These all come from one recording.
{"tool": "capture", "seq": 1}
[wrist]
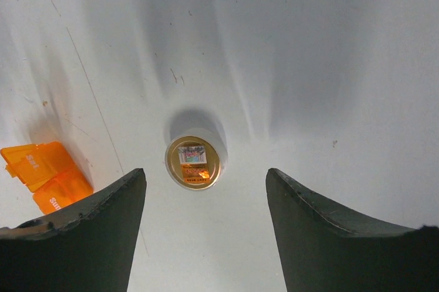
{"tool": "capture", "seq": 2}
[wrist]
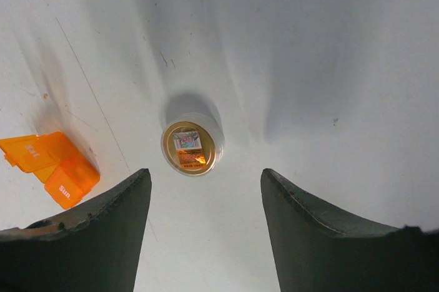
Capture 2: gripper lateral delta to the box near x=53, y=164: left 11.5 cm
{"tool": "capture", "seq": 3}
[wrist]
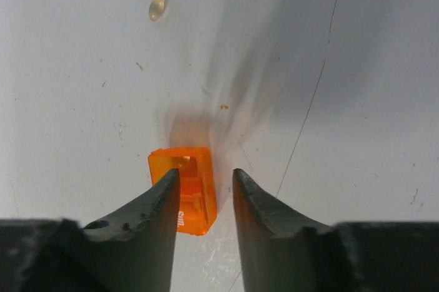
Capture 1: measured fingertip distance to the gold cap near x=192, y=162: 2.3 cm
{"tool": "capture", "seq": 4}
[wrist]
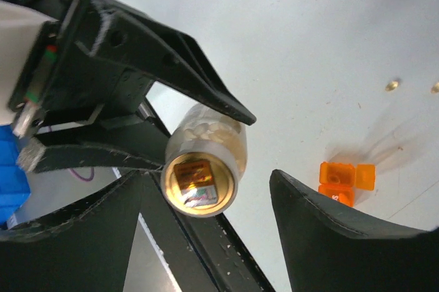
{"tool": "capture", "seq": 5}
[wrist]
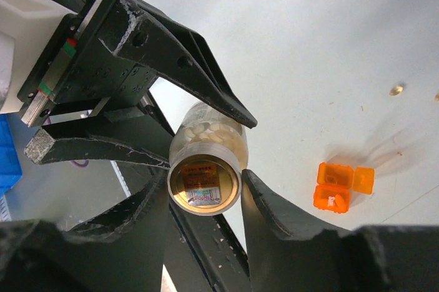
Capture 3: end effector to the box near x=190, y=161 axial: 1.8 cm
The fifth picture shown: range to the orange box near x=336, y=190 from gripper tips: 24.1 cm
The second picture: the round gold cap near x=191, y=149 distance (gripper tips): 2.3 cm
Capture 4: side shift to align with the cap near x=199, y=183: left 0.3 cm
